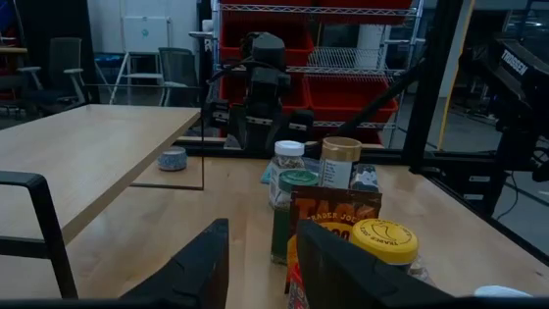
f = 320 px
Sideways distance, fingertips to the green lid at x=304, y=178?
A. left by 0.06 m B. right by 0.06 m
B
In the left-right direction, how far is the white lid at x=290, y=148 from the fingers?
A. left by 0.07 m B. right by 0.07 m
B
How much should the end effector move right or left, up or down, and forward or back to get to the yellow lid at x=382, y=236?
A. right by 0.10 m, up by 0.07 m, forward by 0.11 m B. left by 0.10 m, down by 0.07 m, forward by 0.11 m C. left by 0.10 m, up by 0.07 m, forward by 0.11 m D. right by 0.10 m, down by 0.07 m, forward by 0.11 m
D
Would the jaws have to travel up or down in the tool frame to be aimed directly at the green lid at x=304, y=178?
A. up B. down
B
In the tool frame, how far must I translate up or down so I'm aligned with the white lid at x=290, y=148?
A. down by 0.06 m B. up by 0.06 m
A
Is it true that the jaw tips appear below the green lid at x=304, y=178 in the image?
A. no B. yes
B
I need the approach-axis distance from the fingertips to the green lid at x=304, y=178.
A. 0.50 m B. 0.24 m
B
